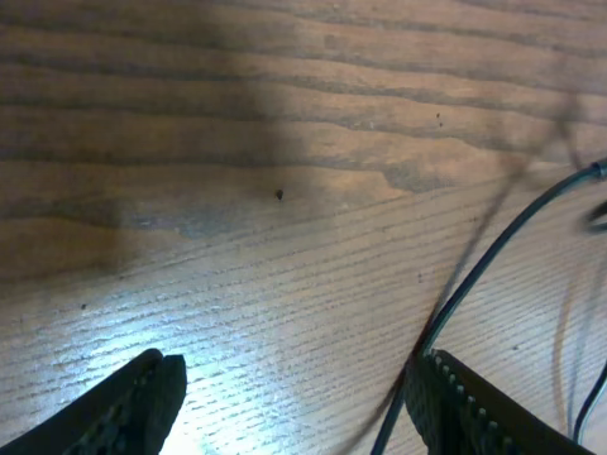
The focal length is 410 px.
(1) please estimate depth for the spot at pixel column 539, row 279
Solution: 0.213 m.
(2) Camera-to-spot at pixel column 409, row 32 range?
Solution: 0.156 m.
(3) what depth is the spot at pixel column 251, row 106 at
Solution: 0.131 m.
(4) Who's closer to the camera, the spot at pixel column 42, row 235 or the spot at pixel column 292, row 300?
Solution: The spot at pixel column 42, row 235.
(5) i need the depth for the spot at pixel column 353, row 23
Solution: 0.144 m.
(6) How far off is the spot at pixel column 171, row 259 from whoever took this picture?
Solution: 0.125 m.
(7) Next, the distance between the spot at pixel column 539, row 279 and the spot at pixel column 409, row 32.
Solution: 0.142 m.
